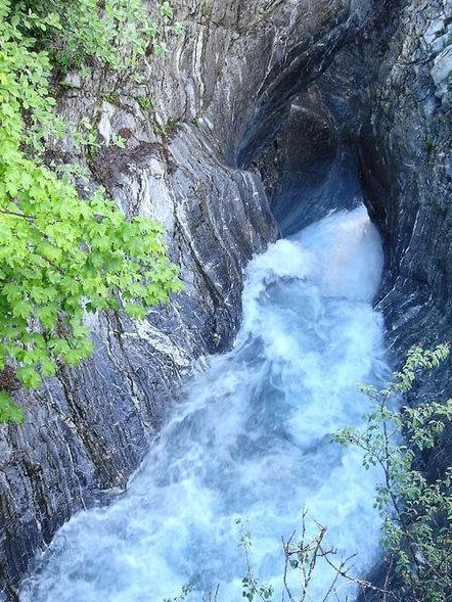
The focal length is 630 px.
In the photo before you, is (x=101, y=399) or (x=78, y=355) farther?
(x=101, y=399)

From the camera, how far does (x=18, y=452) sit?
735 cm

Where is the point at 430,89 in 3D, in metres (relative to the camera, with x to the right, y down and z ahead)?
(3.57, -3.68, 11.02)

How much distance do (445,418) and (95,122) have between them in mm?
6307

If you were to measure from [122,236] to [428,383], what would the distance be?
5920 millimetres

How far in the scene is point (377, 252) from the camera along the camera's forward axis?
1361cm

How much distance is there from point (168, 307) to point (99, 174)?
2.15m

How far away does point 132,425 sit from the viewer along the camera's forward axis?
8714 mm

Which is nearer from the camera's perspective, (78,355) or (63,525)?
(78,355)

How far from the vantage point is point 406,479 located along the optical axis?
509 cm

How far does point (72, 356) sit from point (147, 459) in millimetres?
4470

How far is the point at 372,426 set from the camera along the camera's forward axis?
16.4 feet

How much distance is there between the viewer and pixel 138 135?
983 centimetres

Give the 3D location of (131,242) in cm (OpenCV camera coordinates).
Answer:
(-68, -41, 460)

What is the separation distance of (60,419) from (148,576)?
224 centimetres

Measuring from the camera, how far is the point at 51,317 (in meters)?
4.54

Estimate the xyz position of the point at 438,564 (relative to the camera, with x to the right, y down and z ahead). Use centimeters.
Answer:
(164, 204, 466)

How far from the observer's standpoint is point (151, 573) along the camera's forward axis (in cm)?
769

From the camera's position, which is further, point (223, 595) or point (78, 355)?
point (223, 595)

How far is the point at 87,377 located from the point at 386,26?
13184mm

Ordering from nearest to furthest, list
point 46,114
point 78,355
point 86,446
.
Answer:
point 78,355, point 46,114, point 86,446

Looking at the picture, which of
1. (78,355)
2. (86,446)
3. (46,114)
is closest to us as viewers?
(78,355)

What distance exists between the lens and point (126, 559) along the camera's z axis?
7.83m
